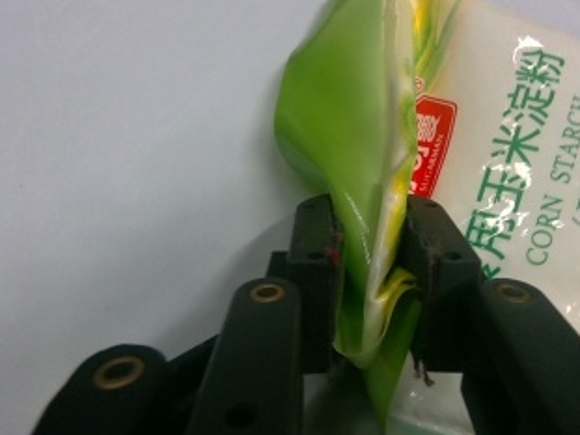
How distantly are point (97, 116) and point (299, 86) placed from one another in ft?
0.228

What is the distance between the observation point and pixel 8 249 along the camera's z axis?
11.3 cm

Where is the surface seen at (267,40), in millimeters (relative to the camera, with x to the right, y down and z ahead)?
(-8, -67, 155)

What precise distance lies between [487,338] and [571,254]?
0.048m

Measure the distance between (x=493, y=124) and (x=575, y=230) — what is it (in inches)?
1.36

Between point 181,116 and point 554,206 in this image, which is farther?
point 181,116

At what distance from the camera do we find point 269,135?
0.438ft

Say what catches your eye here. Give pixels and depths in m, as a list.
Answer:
- bag (372, 180): 0.086 m

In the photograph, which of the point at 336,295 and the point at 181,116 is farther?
the point at 181,116

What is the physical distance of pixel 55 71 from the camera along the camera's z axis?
5.63 inches

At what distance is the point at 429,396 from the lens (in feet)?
0.269

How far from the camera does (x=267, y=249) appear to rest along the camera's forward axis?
0.377 feet

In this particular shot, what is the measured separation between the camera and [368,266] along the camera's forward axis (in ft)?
0.267

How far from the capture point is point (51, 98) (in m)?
0.137

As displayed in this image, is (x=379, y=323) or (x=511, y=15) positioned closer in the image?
(x=379, y=323)

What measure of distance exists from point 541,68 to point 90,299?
5.37 inches

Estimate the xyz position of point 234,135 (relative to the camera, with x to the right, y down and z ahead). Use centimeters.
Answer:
(-1.8, -2.6, 13.3)

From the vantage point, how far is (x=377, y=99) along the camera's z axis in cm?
9.1
